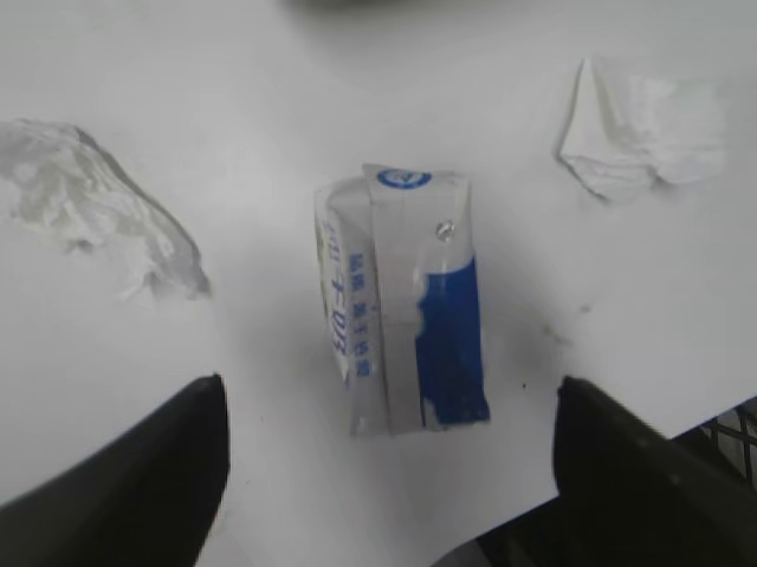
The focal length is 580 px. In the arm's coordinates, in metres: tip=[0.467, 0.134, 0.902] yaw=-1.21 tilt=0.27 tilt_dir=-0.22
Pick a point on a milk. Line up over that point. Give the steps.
Milk: pixel (403, 312)
Spot straight below the gripper: (372, 373)
Gap right in the picture: about 0.008 m
Gap up in the picture: about 0.016 m
Picture right, in the arm's axes = (cos(yaw), sin(yaw)) = (cos(-1.21), sin(-1.21)) = (0.353, -0.936)
Picture up, in the arm's axes = (-sin(yaw), cos(yaw)) = (0.936, 0.353)
Move = gap right * picture right + gap up * picture up = 0.008 * (0.353, -0.936) + 0.016 * (0.936, 0.353) = (0.018, -0.002) m
Target = tip + move = (0.467, 0.134) + (0.018, -0.002) = (0.485, 0.132) m
Length of the move = sqrt(0.018^2 + (-0.002)^2) = 0.018 m
Lined up to begin with (within 0.02 m)? 0.018 < 0.02, so yes
